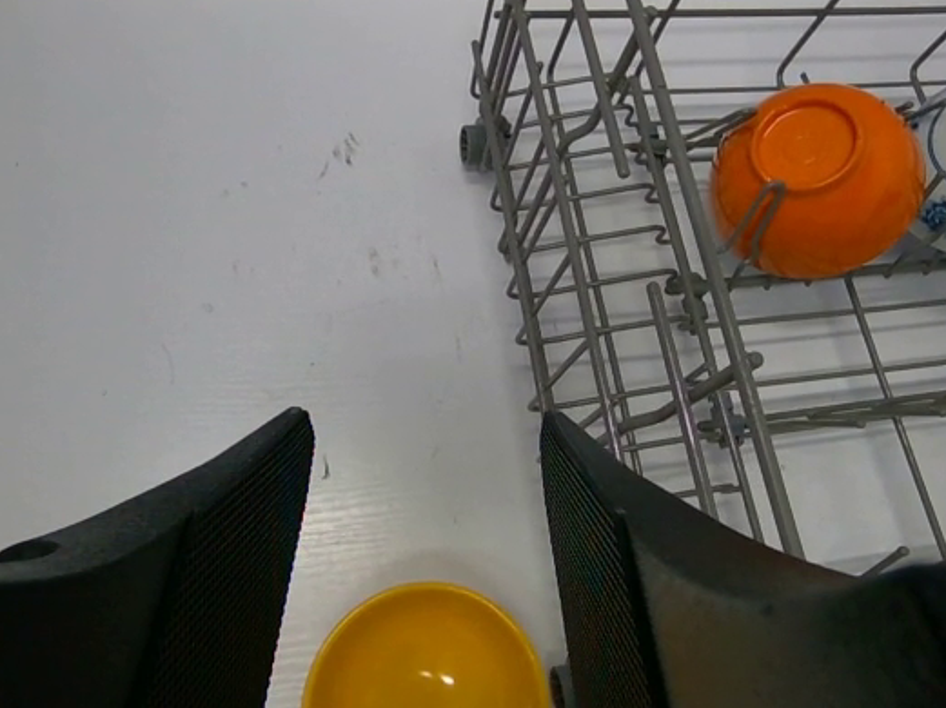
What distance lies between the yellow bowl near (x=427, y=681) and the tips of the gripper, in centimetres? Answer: About 25.8 centimetres
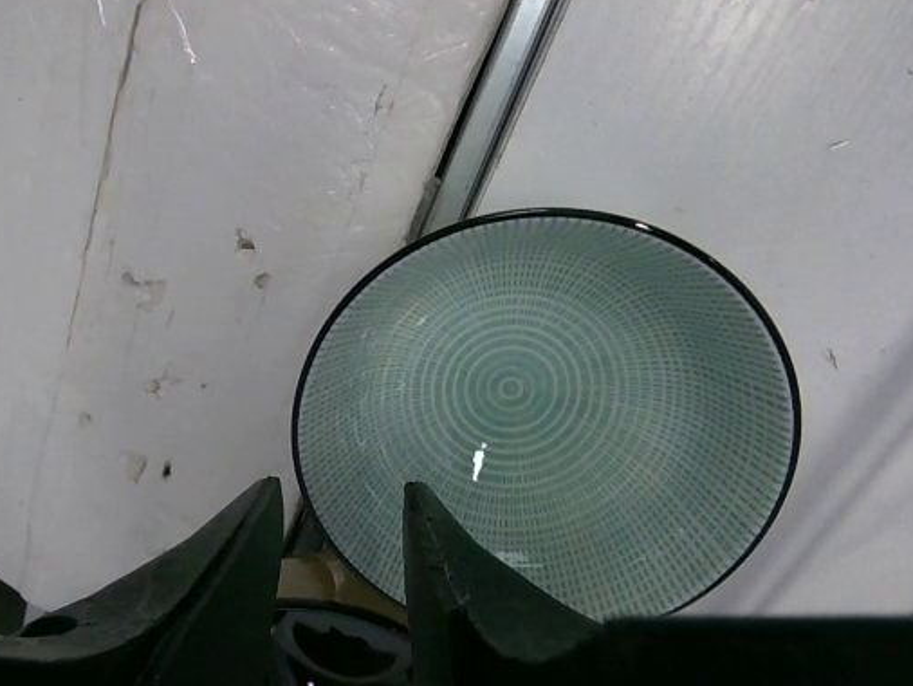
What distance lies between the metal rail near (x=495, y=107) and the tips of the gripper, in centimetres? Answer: About 11.1 centimetres
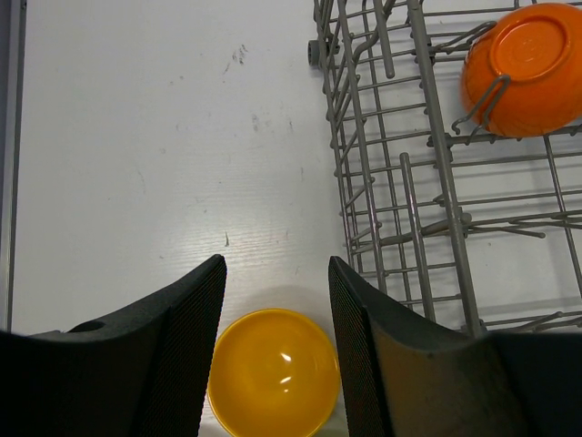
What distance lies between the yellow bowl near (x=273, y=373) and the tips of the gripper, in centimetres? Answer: About 22.0 centimetres
